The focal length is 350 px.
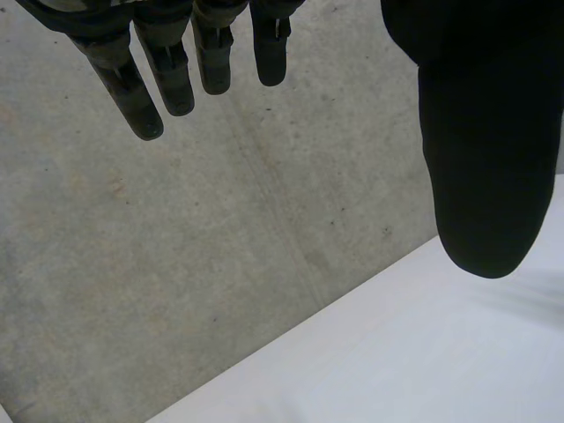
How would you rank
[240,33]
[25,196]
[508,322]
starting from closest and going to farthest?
1. [508,322]
2. [25,196]
3. [240,33]

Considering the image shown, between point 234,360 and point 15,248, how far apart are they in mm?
438

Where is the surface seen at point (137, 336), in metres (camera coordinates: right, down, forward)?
(-0.268, 0.224, 0.632)

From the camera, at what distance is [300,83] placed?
0.72m

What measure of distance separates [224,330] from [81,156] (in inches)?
16.29

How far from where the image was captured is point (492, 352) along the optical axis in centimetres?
41.9

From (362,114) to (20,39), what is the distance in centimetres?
64.7

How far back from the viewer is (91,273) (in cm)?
60.9

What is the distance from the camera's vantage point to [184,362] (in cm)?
65.9

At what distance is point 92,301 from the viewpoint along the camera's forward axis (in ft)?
2.00

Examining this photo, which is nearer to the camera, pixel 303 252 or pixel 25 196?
pixel 25 196

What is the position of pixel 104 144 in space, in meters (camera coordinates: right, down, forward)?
(-0.318, -0.124, 0.612)

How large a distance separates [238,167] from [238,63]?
0.21 meters

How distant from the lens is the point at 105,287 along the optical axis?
2.020 feet

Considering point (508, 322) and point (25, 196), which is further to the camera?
point (25, 196)

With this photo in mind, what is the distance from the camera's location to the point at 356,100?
2.494 feet

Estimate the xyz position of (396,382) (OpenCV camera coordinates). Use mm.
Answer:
(146, 217, 444)

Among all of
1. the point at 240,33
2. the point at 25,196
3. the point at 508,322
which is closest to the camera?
the point at 508,322

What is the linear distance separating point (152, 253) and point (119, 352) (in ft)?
0.61

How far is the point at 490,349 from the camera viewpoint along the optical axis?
42.7 centimetres

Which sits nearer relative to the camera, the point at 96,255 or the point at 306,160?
the point at 96,255

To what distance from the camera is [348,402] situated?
1.471 feet

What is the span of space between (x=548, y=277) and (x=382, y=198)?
1.132 feet
